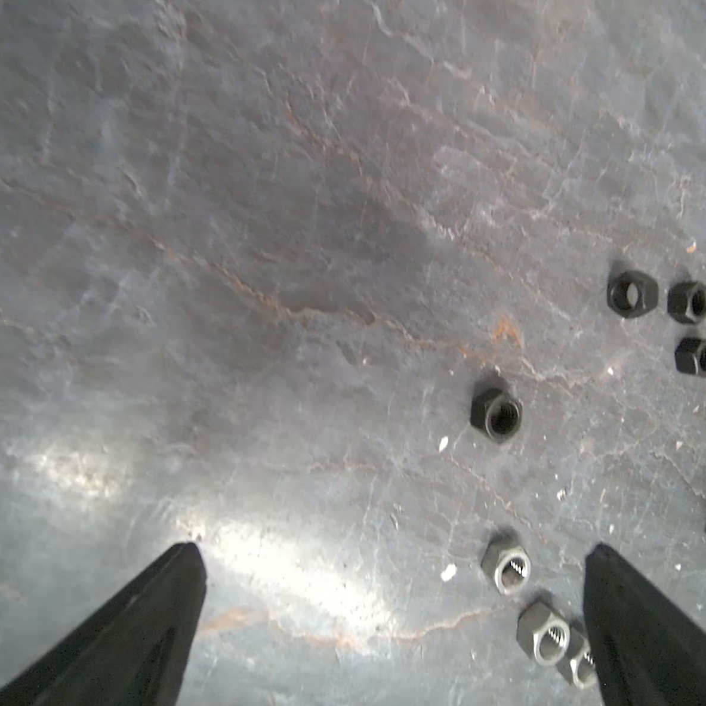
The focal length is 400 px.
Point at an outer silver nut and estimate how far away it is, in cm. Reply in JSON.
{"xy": [542, 630], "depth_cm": 20.0}
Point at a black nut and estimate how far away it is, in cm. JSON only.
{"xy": [634, 289], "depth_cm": 21.4}
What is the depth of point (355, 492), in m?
0.171
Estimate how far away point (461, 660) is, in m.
0.198
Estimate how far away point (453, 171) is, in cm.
17.7
